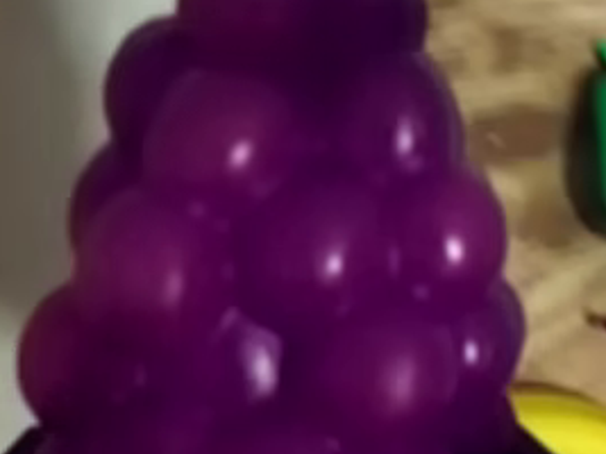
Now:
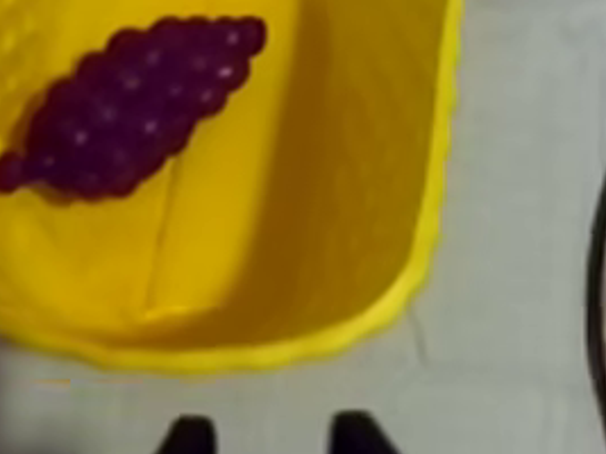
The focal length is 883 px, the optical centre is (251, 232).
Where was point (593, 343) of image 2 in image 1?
hidden
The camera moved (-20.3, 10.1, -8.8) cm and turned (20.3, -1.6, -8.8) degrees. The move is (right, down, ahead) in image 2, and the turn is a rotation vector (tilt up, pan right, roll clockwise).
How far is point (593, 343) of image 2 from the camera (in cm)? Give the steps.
In image 1: hidden, so can't triangulate
Depth ~ 40.2 cm
